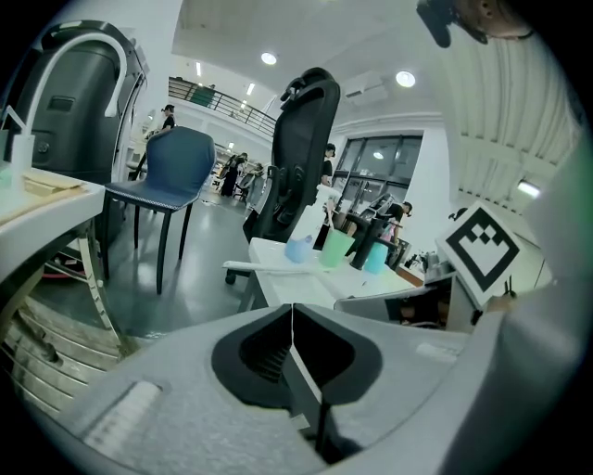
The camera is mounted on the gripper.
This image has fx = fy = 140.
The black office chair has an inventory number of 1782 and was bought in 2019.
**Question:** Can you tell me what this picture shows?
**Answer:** It is a wide, fisheye view over a gripper in a bright indoor workspace, with chairs, a white table holding colourful cups, a black-and-white marker and several people in the background.

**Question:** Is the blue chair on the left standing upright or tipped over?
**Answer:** It is standing upright on its legs.

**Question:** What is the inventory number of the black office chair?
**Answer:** The black office chair's inventory number is 1782.

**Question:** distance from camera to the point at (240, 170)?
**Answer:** 3.59 m.

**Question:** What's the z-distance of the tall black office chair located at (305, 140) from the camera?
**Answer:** 0.42 m.

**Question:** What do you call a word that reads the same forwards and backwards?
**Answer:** It is called a palindrome.

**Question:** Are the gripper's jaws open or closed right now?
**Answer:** The jaws look closed, with their tips meeting.

